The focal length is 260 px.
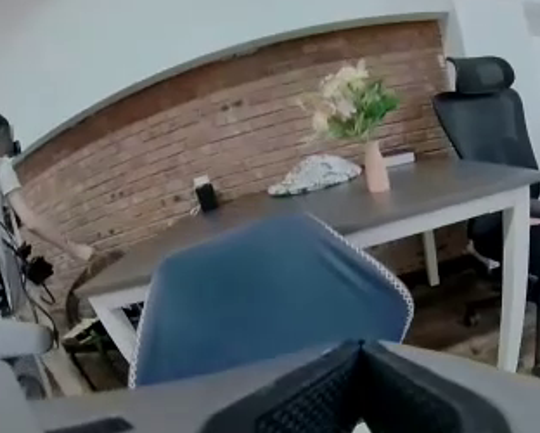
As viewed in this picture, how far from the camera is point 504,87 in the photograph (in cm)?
73.2

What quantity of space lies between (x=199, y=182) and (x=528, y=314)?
1659 millimetres

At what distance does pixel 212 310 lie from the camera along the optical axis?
419 mm

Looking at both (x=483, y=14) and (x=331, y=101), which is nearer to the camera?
(x=331, y=101)

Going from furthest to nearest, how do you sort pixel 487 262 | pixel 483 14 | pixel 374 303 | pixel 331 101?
pixel 487 262, pixel 483 14, pixel 331 101, pixel 374 303

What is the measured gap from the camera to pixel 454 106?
30.28 inches

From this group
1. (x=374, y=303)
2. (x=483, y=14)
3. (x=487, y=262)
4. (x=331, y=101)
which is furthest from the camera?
(x=487, y=262)

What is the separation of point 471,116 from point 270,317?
39.51 inches

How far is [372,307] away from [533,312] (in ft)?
3.518

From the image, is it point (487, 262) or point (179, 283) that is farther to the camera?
point (487, 262)

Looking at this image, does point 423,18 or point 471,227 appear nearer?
point 471,227

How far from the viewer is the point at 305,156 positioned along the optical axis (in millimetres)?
1269

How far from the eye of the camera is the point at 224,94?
4.163 ft

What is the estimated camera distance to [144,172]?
4.768 ft

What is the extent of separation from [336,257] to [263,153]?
38.12 inches

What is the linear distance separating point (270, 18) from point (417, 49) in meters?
0.726

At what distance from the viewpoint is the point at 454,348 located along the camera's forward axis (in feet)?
2.713

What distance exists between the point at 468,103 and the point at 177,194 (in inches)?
57.26

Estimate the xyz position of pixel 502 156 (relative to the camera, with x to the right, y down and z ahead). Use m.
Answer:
(0.905, -0.250, 0.746)

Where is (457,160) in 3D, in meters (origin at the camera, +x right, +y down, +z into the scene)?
(0.656, -0.210, 0.754)

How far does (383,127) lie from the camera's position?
115.6 cm

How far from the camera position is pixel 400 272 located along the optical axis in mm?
1348

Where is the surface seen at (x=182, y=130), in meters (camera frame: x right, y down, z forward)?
(-0.460, -0.428, 1.356)
